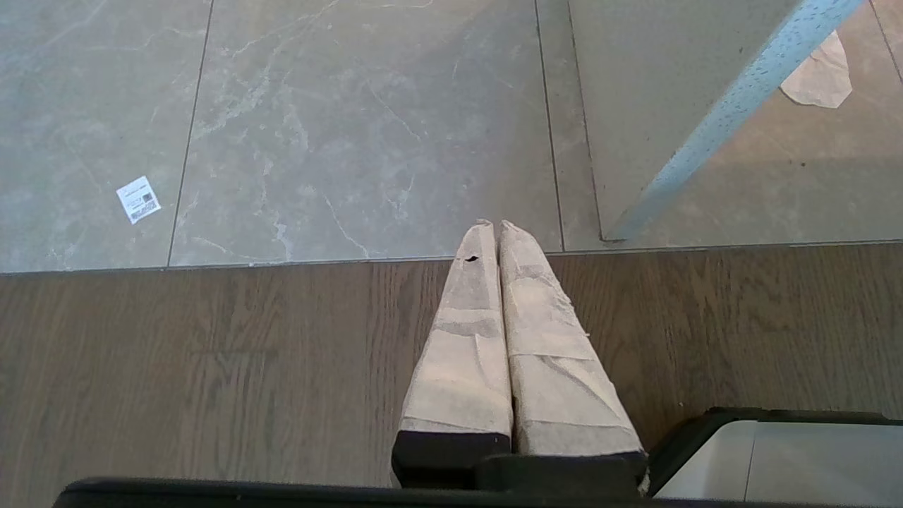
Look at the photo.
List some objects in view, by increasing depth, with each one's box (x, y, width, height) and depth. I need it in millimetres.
white paper label: [116, 176, 46, 49]; 755 mm
beige paper scrap: [781, 31, 71, 78]; 795 mm

